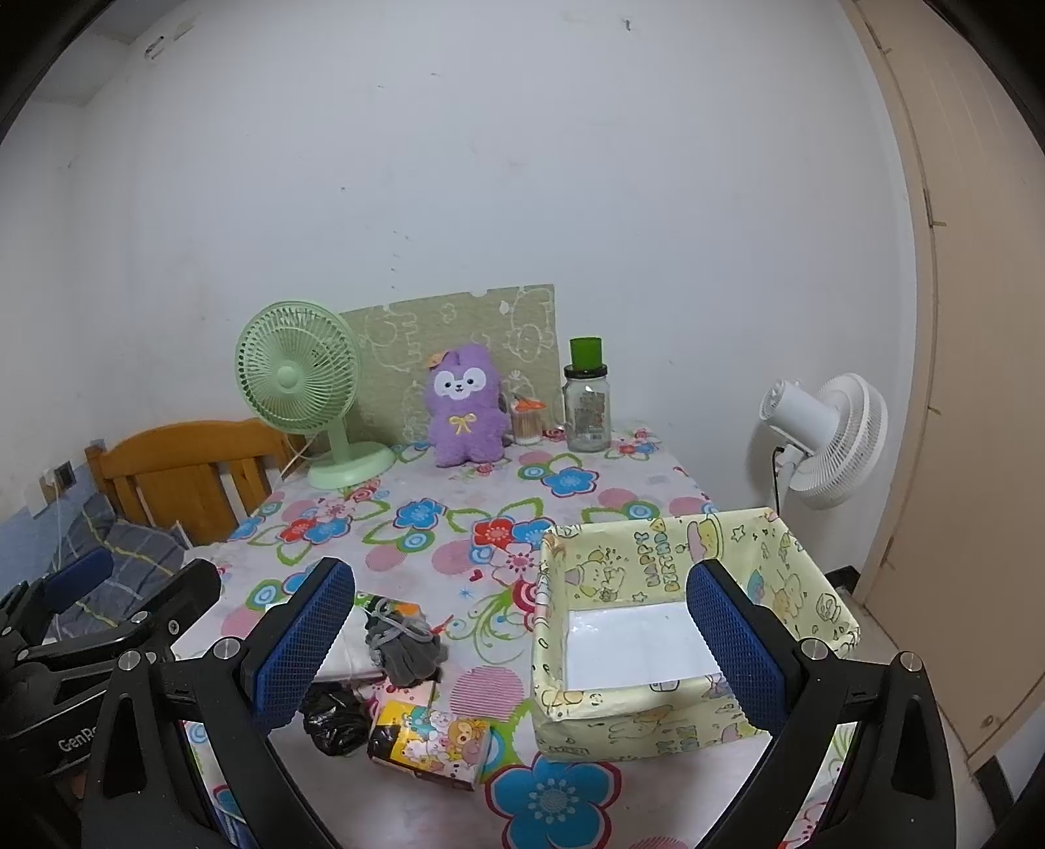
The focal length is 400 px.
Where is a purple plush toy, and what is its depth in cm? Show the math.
Location: (466, 405)
Opposite edges: (428, 409), (499, 401)
Apparent size = √((499 − 428)² + (409 − 401)²) = 71 px
True size ≈ 12.4 cm
Distance from the camera = focal length × true size / apparent size = 400 × 12.4 / 71 = 69.9 cm
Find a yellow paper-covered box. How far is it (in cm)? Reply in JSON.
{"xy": [660, 725], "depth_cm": 17.4}
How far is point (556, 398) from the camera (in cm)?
79.5
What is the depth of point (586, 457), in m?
0.664
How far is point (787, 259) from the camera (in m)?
0.676
